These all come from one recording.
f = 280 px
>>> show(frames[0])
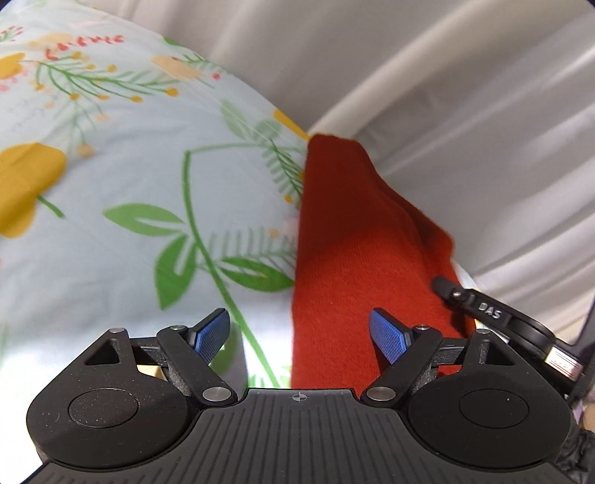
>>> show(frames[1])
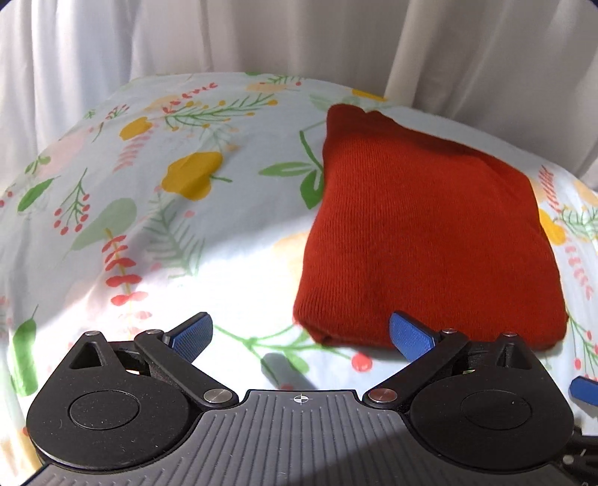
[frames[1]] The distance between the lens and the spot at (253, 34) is 40.7 cm.
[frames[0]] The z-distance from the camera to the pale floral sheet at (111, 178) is 16.5 cm.
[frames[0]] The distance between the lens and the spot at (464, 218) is 46.1 cm.
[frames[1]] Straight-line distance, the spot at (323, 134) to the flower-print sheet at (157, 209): 22.1 cm.
